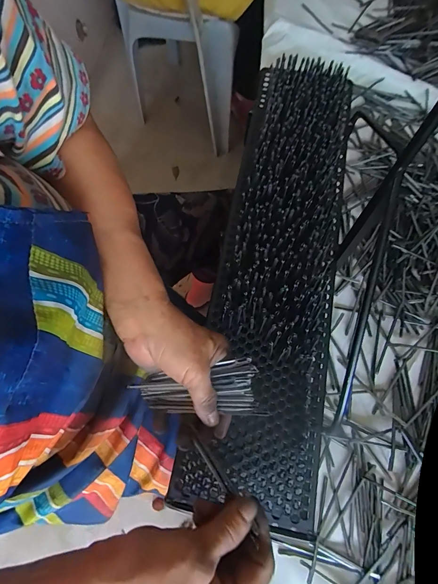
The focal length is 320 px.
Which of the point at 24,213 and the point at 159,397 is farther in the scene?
the point at 159,397

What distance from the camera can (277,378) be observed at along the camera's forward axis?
0.35 m

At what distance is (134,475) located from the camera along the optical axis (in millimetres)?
402

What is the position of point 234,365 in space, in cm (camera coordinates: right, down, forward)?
(1.4, 6.7, 29.2)

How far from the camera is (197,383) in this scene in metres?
0.27

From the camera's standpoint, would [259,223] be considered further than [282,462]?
Yes

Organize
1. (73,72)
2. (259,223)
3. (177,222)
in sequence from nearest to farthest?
(73,72), (259,223), (177,222)

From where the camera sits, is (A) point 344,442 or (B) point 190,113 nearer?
(A) point 344,442

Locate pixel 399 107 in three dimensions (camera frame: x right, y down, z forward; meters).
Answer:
(0.341, -0.350, 0.603)

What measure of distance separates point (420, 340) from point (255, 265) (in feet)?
0.90

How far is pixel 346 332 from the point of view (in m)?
0.45

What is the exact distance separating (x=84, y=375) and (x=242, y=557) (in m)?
0.18

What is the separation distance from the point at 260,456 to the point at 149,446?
0.16 meters

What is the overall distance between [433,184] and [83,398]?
583mm

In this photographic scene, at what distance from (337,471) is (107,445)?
285mm

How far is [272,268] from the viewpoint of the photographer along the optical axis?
1.155 ft

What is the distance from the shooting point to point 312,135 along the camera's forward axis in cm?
42.1

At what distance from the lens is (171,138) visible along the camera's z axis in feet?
4.75

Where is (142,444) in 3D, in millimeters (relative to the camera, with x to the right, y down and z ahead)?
(-98, 196, 409)

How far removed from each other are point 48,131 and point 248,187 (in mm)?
219

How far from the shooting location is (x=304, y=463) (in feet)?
1.05

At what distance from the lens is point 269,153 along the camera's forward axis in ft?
1.34

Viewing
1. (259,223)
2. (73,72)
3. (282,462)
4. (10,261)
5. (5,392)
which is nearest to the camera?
(5,392)
